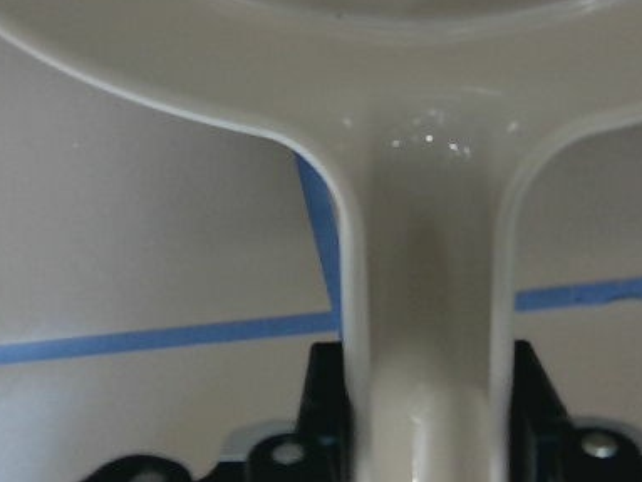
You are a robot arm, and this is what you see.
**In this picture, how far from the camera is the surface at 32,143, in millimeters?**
316

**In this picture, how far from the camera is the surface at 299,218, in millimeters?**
311

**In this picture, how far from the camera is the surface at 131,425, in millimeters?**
376

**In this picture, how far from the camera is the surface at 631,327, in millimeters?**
306

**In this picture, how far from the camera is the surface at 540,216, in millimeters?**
292

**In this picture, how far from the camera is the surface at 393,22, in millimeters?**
177

